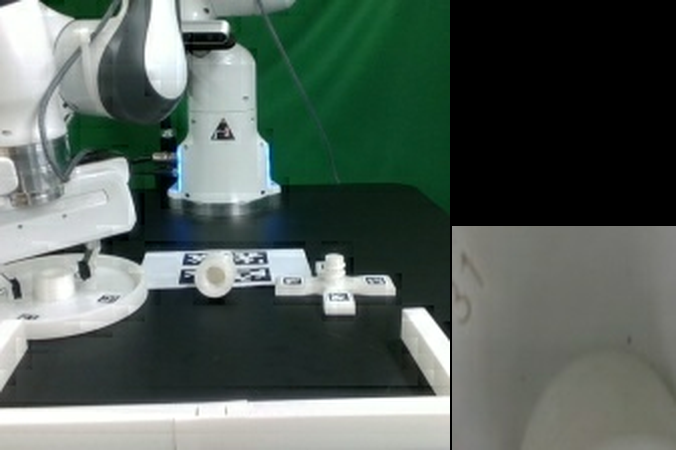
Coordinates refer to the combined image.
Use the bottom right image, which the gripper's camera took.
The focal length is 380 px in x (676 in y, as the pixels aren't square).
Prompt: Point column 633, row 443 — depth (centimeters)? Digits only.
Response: 6.1

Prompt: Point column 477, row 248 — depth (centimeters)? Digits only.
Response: 8.1

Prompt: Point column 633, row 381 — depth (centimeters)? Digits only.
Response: 7.7

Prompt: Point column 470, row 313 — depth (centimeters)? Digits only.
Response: 8.4

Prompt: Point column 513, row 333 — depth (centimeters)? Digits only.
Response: 8.5

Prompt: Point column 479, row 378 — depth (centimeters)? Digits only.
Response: 8.6

